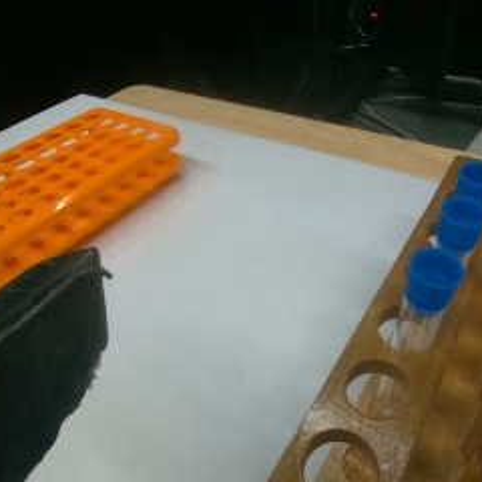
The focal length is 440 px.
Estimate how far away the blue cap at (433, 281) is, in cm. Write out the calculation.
Physical span: about 2.0 cm
Edge pixels: (428, 312), (440, 249)
Span in the image = sqrt((440 - 428)^2 + (312 - 249)^2) = 64 px
Depth = focal length * physical span / span in the image = 440 * 2.0 / 64 = 13.8 cm
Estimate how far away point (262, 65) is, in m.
1.552
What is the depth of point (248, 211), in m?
0.373
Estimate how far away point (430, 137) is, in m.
1.700
